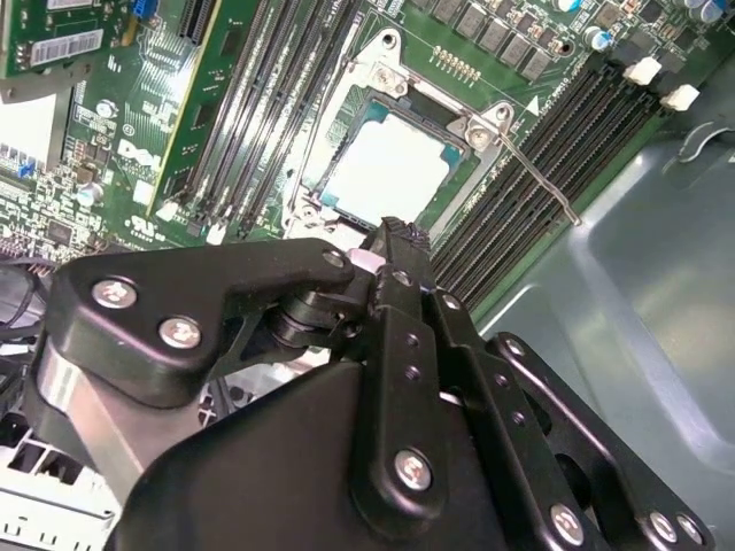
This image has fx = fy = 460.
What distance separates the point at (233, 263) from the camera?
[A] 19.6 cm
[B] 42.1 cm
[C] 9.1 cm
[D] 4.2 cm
C
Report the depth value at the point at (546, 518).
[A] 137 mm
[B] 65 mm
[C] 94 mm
B
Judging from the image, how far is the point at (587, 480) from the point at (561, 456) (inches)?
0.3 in
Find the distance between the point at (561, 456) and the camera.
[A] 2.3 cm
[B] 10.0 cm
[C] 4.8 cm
B
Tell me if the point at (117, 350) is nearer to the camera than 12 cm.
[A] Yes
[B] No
A
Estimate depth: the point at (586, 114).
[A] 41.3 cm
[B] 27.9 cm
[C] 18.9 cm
C
